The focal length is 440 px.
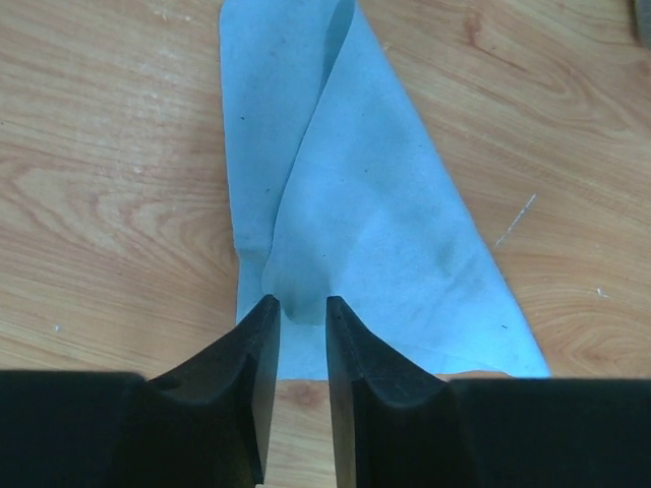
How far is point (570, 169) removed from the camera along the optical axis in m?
0.153

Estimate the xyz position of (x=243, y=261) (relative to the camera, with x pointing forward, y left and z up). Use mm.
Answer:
(145, 27, -6)

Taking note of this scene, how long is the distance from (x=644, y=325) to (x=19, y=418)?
8.92 inches

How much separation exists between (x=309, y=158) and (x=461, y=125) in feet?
0.162

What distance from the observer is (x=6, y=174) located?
4.81 inches

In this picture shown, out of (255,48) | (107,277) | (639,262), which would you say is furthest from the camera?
(639,262)

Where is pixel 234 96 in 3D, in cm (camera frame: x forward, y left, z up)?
(12.4, 2.6, 4.2)

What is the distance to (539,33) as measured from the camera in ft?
0.435

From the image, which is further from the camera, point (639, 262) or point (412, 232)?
point (639, 262)

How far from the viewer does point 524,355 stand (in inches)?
7.16

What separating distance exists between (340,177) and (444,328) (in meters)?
0.074

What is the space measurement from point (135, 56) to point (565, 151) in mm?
137

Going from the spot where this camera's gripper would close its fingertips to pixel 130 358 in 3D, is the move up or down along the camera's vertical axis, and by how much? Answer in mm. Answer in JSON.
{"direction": "down", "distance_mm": 21}

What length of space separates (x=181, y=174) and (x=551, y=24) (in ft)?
0.389

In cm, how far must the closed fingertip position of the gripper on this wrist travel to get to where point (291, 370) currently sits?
3.4

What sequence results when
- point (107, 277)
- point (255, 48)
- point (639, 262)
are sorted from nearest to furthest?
point (255, 48), point (107, 277), point (639, 262)

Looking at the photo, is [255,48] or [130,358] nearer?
[255,48]

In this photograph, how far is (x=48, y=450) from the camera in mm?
29

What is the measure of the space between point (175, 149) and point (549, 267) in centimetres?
14.1

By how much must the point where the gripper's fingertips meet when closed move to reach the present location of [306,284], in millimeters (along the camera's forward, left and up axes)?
(1, -1, 6)

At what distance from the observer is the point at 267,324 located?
0.113 metres

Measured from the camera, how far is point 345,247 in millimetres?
147

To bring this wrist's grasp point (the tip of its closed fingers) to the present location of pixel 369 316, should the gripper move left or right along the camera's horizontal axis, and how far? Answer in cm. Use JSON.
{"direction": "right", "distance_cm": 2.4}

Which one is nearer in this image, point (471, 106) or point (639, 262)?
point (471, 106)

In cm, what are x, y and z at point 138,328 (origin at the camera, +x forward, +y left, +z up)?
(15.0, 6.6, -3.0)

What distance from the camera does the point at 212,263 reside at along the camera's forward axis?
145 millimetres

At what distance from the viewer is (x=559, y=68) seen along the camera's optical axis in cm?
13.8
